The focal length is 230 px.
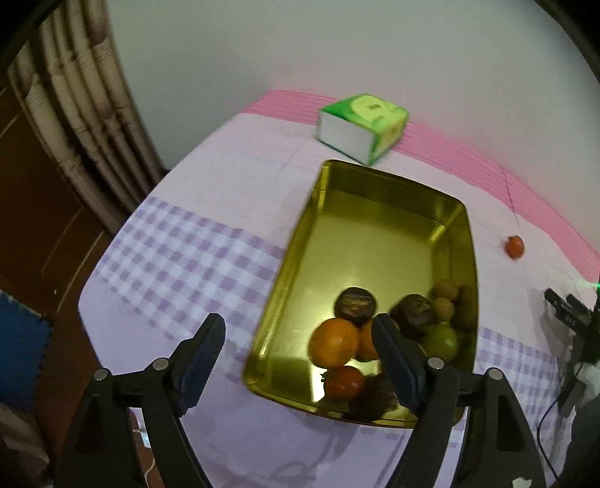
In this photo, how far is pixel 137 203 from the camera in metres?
0.884

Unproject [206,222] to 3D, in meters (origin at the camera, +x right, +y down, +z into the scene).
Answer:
(-0.108, -0.039, 0.256)

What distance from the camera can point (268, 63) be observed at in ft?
1.317

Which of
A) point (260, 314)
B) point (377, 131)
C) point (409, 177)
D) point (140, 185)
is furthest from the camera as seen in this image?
point (140, 185)

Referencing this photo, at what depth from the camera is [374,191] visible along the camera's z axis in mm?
258

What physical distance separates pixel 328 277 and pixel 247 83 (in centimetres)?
55.0

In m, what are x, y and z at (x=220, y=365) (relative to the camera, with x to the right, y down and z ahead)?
(-0.069, 0.097, 0.180)

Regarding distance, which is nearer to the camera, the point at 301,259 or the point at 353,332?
the point at 353,332

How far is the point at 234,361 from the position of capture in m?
0.183

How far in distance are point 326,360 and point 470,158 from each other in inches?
18.57

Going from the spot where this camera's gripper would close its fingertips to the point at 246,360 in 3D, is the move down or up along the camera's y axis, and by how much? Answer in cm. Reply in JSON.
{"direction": "down", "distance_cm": 3.5}

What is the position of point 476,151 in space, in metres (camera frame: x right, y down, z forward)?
(0.392, -0.227, 0.358)

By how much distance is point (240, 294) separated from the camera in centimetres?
21.2

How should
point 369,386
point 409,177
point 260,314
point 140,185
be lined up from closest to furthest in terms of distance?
1. point 369,386
2. point 260,314
3. point 409,177
4. point 140,185

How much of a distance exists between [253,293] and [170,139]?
889 mm

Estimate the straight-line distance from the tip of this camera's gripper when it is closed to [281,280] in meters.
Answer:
0.056

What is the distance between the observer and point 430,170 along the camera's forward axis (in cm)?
31.5

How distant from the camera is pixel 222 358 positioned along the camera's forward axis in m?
0.183

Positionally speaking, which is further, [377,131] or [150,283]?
[377,131]

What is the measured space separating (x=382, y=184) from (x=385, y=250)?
0.249 feet

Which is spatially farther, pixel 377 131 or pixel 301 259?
pixel 377 131

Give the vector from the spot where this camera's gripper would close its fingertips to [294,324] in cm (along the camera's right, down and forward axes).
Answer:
(-0.4, 2.7, 7.0)

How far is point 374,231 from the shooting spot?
0.249 m

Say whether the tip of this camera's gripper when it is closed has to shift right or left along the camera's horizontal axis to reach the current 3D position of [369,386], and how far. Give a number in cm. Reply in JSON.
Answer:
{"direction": "right", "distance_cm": 5.4}

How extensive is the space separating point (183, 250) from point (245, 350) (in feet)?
0.430

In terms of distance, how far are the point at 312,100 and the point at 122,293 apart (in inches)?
19.63

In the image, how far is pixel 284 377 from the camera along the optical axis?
177 mm
